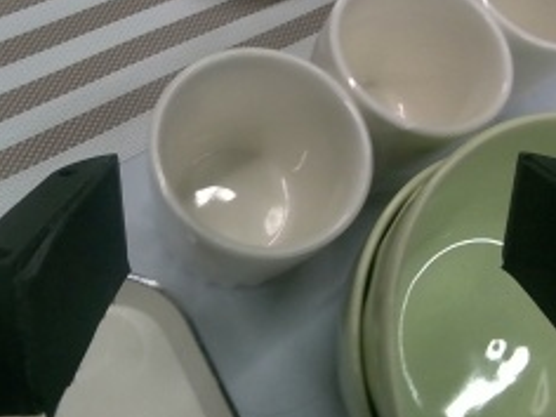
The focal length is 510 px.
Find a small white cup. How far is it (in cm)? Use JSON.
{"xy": [260, 144], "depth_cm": 19.7}
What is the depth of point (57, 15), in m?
0.219
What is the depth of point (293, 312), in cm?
19.1
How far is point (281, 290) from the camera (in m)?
0.193
